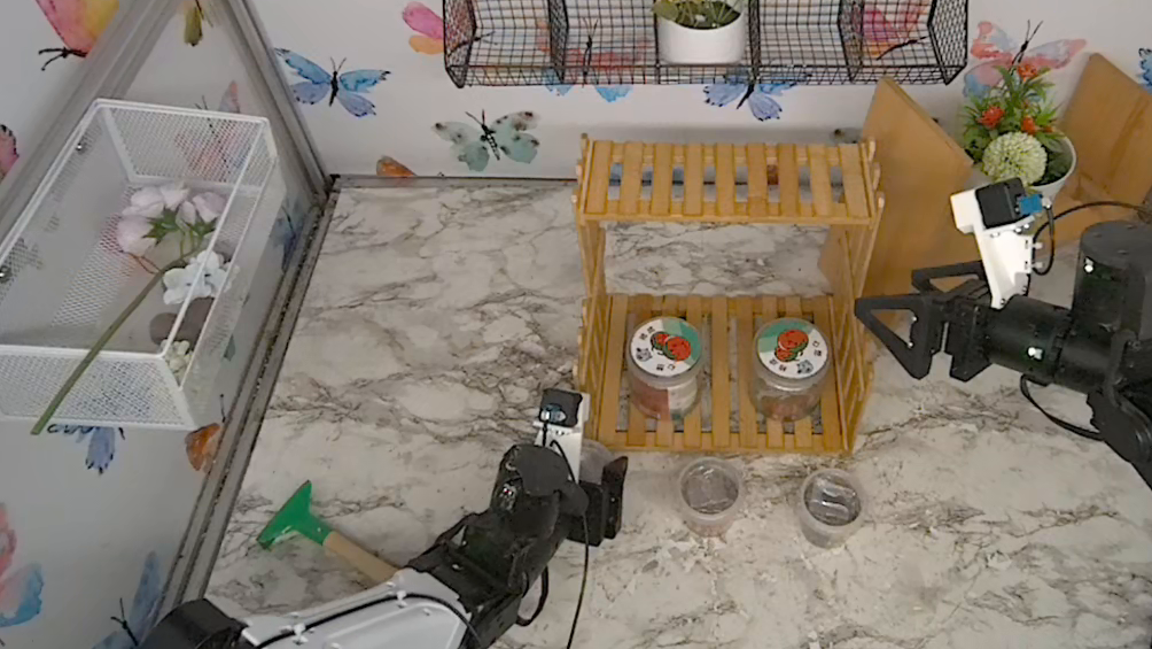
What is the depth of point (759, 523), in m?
0.920
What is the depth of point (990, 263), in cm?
64.5
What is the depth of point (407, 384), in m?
1.034
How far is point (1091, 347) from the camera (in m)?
0.607
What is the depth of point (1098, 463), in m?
0.960
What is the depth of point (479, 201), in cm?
122.1
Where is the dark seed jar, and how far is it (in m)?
(831, 501), 0.873 m
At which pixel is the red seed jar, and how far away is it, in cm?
(711, 494), 87.3 cm
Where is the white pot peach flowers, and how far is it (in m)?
(701, 5), 0.913 m
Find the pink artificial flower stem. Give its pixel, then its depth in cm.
(185, 215), 75.4 cm
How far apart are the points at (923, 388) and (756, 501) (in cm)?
24.7
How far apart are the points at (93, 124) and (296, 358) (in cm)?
39.9
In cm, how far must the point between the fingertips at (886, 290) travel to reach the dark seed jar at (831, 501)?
25.9
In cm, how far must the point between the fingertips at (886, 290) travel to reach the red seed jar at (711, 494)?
29.1
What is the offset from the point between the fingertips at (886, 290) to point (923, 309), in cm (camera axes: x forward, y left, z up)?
-9.5, -0.5, -1.1
